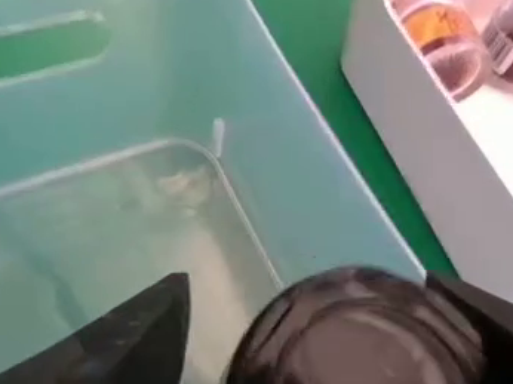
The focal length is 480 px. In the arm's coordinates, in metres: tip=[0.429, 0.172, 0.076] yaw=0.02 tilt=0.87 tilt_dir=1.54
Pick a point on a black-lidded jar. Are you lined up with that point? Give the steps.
Black-lidded jar: pixel (355, 380)
Where the gripper would land, going straight down: (281, 366)
Error right in the image ≈ 0.002 m
Error up in the image ≈ -0.024 m
Image right, in the arm's axes = (cos(yaw), sin(yaw)) = (cos(0.02), sin(0.02)) = (1.000, 0.020)
Image up, in the arm's axes = (-sin(yaw), cos(yaw)) = (-0.020, 1.000)
Move = error right × image right + error up × image up = 0.002 × (1.000, 0.020) + (-0.024) × (-0.020, 1.000) = (0.002, -0.024) m
Goal = tip + move = (0.429, 0.172) + (0.002, -0.024) = (0.431, 0.148) m
Length of the move = √(0.002² + (-0.024)²) = 0.024 m
Lined up (within 0.02 m)? 0.024 ≥ 0.02, so no
